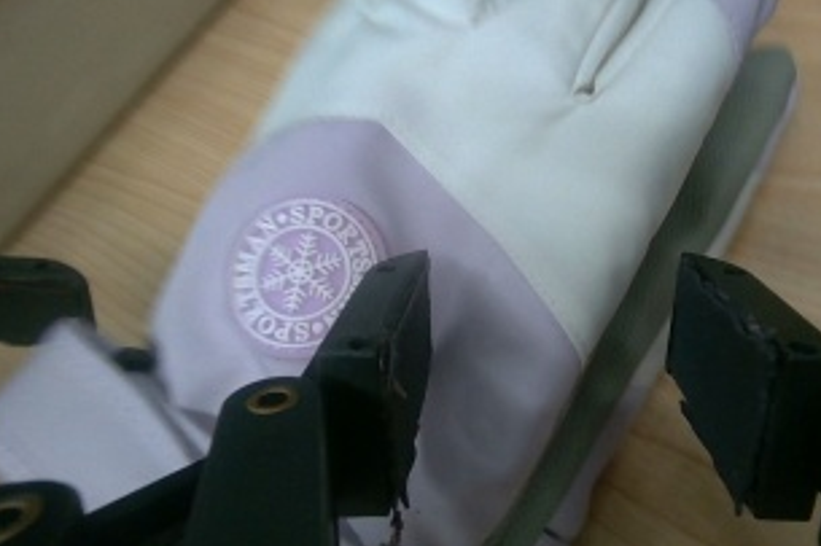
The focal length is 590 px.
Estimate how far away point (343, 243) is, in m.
0.10
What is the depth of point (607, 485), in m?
0.14
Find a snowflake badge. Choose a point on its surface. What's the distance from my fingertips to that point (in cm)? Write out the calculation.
Where the fingertips would meet: at (540, 308), depth ≈ 11.2 cm
Snowflake badge: at (300, 275), depth ≈ 9.8 cm
Ahead = object depth - fingertip depth = 9.8 - 11.2 = -1.4 cm
Right of the fingertips ≈ -4.1 cm
Down from the fingertips ≈ -0.6 cm
Straight-line distance = sqrt(ahead^2 + right^2 + down^2) = sqrt((-1.4)^2 + (-4.1)^2 + (-0.6)^2) = 4.4 cm
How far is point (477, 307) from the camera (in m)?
0.10
